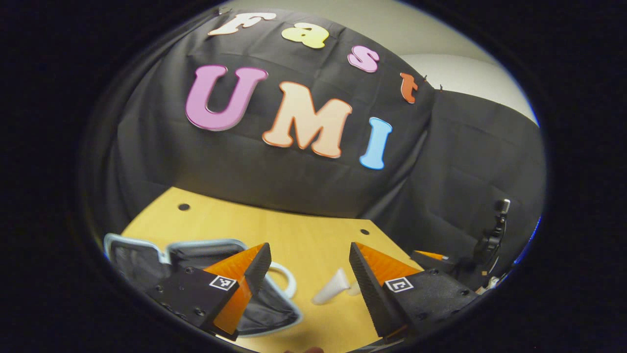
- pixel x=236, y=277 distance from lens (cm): 7.2
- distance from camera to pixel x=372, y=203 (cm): 86.7
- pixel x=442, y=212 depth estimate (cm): 68.4
